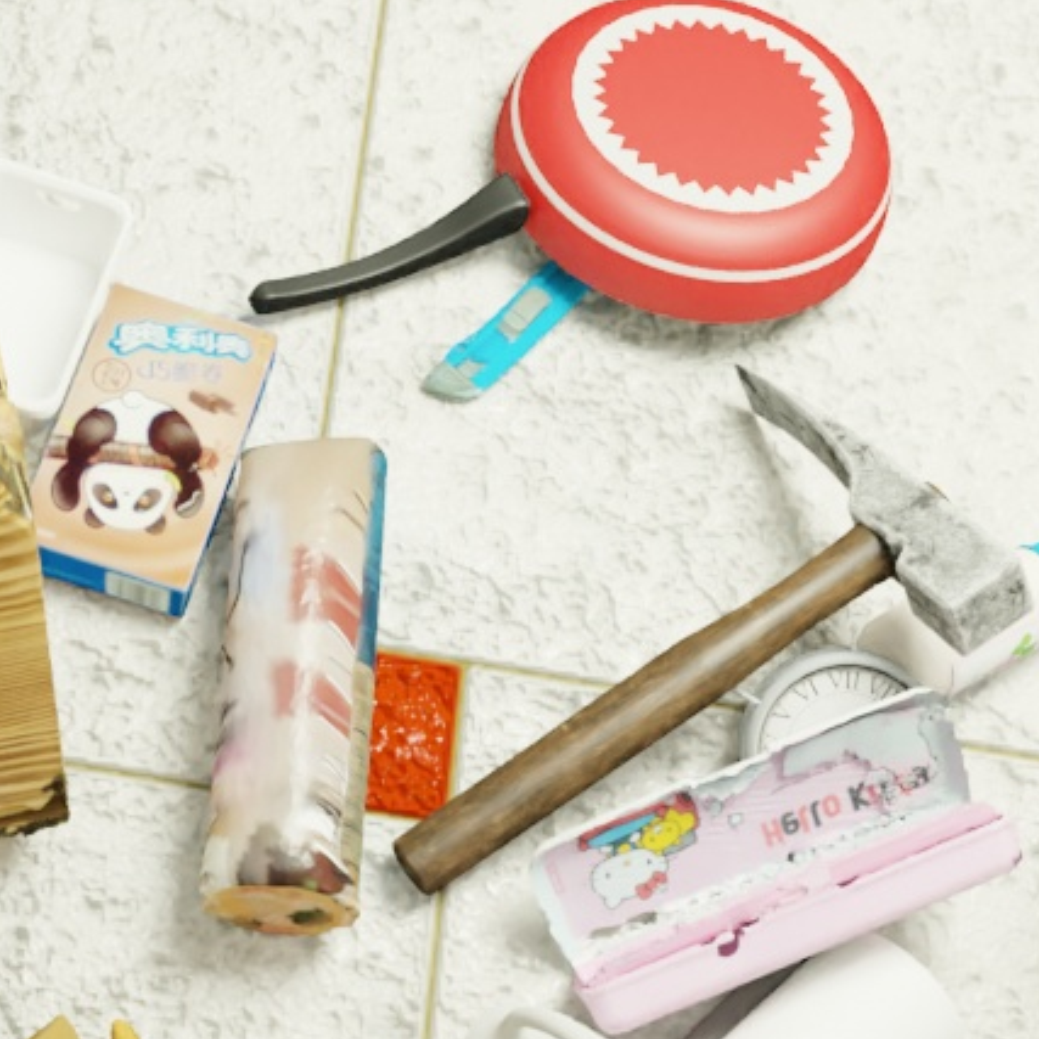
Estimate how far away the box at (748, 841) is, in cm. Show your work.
Edges: (555, 943), (965, 773)
Real size across the line of sight ≈ 19.7 cm
Size in the image = √((965 − 555)² + (943 − 773)²) = 444 px
Focal length ≈ 2230 px
Distance from the camera = focal length × real size / size in the image = 2230 × 19.7 / 444 = 98.9 cm
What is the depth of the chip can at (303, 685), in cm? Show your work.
Edges: (316, 437), (275, 933)
Real size across the line of sight ≈ 22.7 cm
Size in the image = √((316 − 275)² + (933 − 437)²) = 498 px
Distance from the camera = focal length × real size / size in the image = 2230 × 22.7 / 498 = 101.6 cm
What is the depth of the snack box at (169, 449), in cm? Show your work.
Edges: (194, 309), (91, 590)
Real size across the line of sight ≈ 14.4 cm
Size in the image = √((194 − 91)² + (590 − 309)²) = 299 px
Distance from the camera = focal length × real size / size in the image = 2230 × 14.4 / 299 = 107.4 cm
